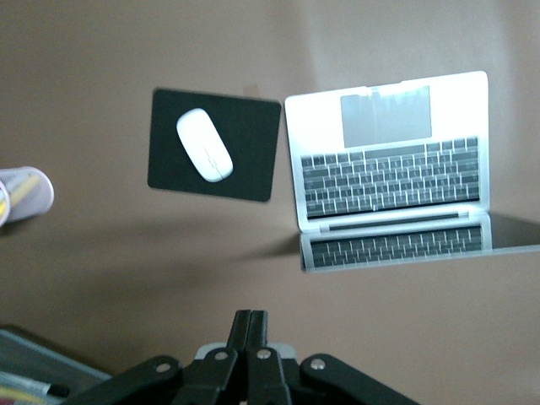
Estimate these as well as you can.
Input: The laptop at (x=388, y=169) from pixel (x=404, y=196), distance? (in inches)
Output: 2.0
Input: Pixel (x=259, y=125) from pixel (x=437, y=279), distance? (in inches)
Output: 15.2
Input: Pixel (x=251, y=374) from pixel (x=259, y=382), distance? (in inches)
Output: 0.4
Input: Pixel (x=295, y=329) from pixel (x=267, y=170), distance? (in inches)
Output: 11.0
